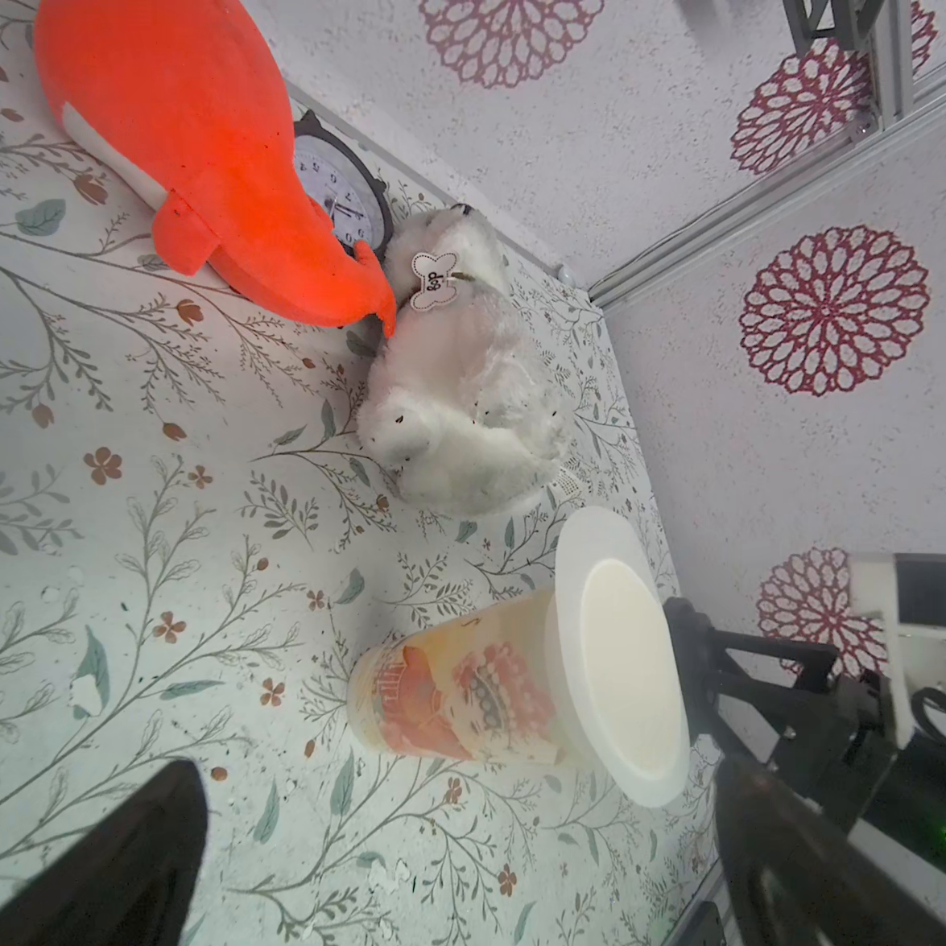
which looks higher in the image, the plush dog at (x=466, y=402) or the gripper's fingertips the plush dog at (x=466, y=402)
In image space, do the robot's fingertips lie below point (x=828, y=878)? no
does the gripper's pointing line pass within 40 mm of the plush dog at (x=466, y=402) yes
